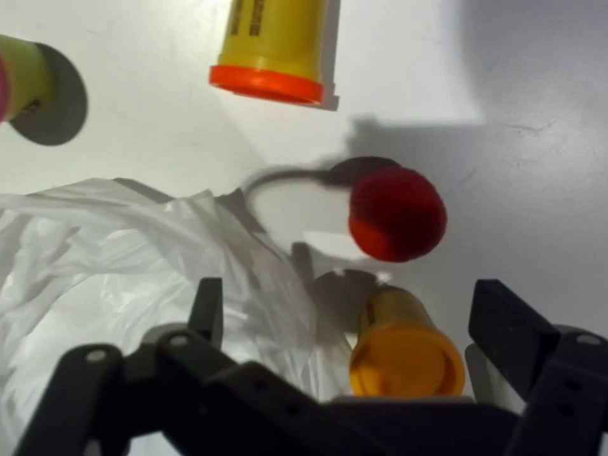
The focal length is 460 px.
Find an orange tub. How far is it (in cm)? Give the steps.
Location: (405, 363)
Edge pixels: (356, 342), (451, 342)
Size in the image = 451 - 356 = 95 px
True size ≈ 3.8 cm
Depth = focal length × true size / size in the image = 460 × 3.8 / 95 = 18.4 cm
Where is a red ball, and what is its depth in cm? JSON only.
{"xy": [396, 213], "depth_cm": 20.0}
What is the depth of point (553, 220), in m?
0.23
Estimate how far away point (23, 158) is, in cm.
26.3
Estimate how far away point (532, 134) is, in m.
0.22
